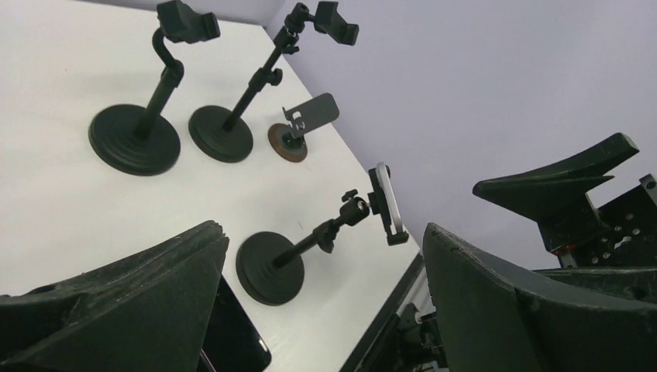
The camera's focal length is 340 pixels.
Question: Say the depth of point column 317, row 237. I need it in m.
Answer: 0.423m

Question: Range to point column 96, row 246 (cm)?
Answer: 36.9cm

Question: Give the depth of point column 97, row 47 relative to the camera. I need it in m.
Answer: 0.501m

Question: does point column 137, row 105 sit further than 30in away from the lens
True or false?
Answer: false

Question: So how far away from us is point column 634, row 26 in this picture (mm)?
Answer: 568mm

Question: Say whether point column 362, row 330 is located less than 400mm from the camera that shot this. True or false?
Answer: false

